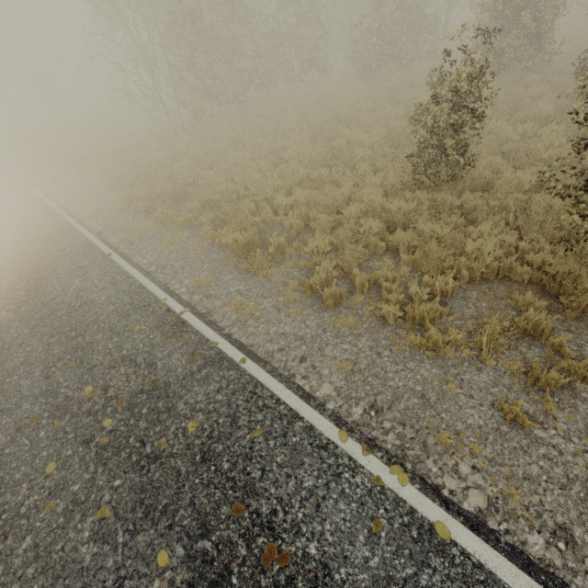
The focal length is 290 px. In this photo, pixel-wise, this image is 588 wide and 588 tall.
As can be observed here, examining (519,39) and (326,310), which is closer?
(326,310)

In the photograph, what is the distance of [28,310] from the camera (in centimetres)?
658

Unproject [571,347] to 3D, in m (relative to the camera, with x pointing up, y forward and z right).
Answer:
(-0.74, 4.04, 3.81)

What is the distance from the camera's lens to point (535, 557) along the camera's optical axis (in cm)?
268

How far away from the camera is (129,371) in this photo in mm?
4836

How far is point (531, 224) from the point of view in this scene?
18.8 feet

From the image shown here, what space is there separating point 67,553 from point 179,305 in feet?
12.4

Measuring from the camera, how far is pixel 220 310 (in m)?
5.80

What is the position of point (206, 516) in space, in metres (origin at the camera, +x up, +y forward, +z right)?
(-2.41, 3.19, -0.95)

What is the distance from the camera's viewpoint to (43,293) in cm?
694

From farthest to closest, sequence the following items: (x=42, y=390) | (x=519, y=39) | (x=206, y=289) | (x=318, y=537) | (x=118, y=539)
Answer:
(x=519, y=39)
(x=206, y=289)
(x=42, y=390)
(x=118, y=539)
(x=318, y=537)

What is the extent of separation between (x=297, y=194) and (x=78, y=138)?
20.8 metres

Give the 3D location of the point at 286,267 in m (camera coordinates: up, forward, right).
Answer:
(0.57, 6.43, -0.17)

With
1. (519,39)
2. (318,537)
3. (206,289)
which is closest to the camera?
(318,537)

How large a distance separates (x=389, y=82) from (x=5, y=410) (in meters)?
19.6

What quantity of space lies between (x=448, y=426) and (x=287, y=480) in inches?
80.9

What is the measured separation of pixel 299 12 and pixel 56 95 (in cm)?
3409

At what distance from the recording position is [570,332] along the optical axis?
4219 mm

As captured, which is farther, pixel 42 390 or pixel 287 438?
pixel 42 390

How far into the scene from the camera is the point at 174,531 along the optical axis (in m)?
3.13

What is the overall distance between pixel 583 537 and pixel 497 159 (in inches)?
308

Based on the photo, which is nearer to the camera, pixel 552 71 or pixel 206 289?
pixel 206 289

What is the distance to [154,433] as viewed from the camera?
3.98 m
